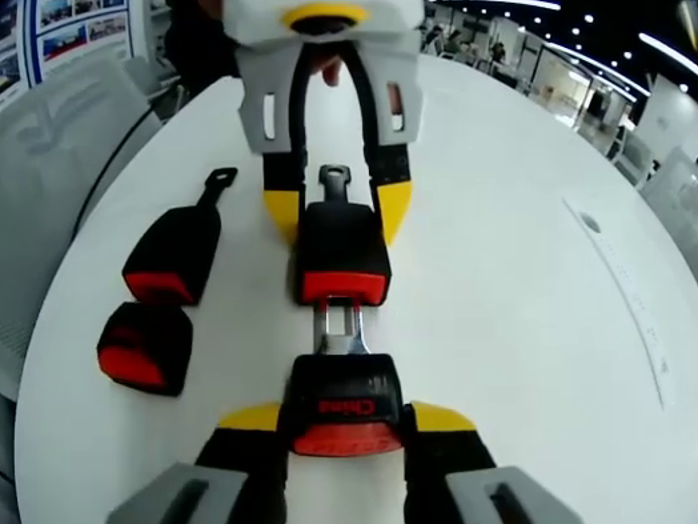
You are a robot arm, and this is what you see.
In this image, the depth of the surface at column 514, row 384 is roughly 14.0 cm.
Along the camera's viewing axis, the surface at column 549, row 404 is 13.1 cm out.
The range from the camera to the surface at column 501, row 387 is 13.9 cm.
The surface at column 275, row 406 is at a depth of 9.4 cm.
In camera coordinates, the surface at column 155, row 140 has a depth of 30.7 cm.
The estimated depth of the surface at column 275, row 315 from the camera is 15.7 cm.
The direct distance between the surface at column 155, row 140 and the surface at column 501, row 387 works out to 47.7 cm.
